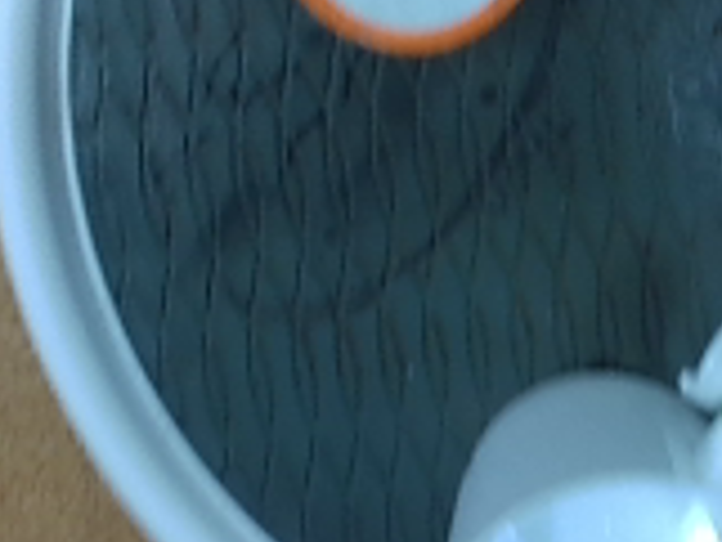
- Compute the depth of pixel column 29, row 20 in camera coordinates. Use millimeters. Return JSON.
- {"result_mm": 296}
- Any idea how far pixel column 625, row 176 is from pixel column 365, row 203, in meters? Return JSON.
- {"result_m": 0.058}
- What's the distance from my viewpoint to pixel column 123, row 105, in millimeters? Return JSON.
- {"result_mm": 305}
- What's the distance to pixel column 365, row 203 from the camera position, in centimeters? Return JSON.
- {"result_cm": 30.4}
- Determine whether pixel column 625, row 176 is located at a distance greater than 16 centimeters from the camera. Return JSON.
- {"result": true}
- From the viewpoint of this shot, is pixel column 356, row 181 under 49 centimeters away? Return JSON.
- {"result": true}
